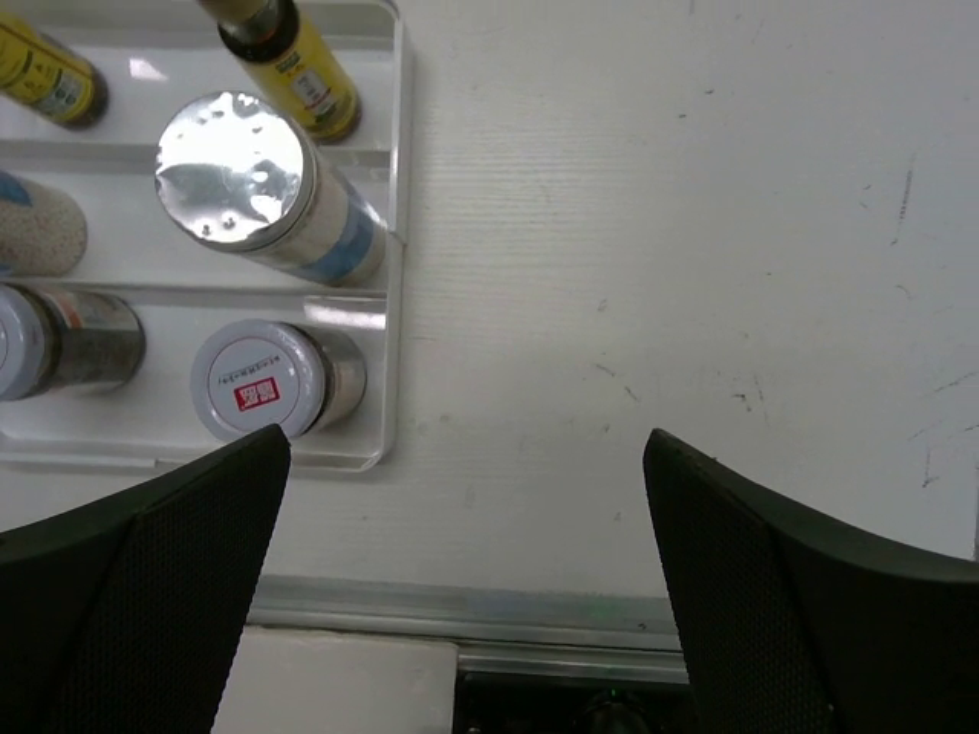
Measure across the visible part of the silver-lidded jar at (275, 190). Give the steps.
Real span ≈ 5.2 cm
Opposite edges: (230, 252), (312, 142)
Apparent span = √((312 − 230)² + (252 − 142)²) = 137 px
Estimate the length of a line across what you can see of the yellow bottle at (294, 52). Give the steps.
Real span ≈ 3.8 cm
Opposite edges: (255, 82), (319, 34)
Apparent span = √((319 − 255)² + (82 − 34)²) = 80 px
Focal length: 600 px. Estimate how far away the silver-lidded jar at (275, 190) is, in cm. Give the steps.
Distance = focal length × real span / apparent span = 600 × 5.2 / 137 = 22.8 cm
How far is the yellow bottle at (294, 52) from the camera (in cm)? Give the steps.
Distance = focal length × real span / apparent span = 600 × 3.8 / 80 = 28.5 cm
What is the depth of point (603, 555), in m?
0.373
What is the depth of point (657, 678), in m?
0.374
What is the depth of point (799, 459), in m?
0.366
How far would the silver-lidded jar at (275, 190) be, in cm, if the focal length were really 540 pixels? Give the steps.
Distance = focal length × real span / apparent span = 540 × 5.2 / 137 = 20.5 cm
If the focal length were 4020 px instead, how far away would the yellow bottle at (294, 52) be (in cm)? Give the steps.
Distance = focal length × real span / apparent span = 4020 × 3.8 / 80 = 190.9 cm
